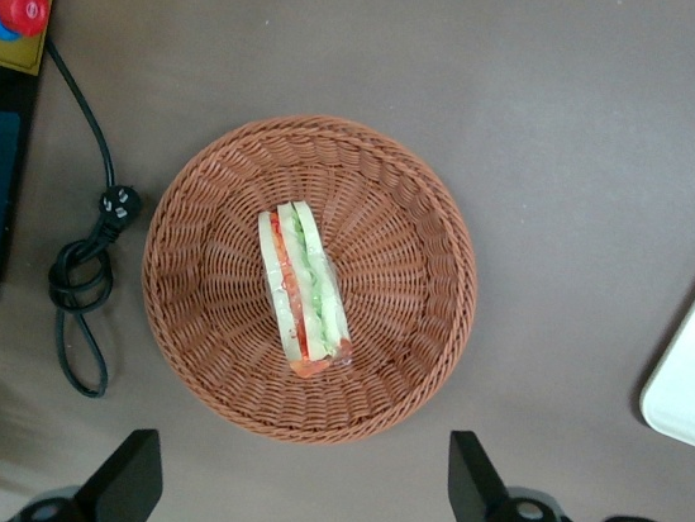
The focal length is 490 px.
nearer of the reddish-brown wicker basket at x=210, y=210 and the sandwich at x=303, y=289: sandwich
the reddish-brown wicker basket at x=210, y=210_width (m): 0.29
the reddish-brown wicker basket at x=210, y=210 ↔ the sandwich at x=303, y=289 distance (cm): 13
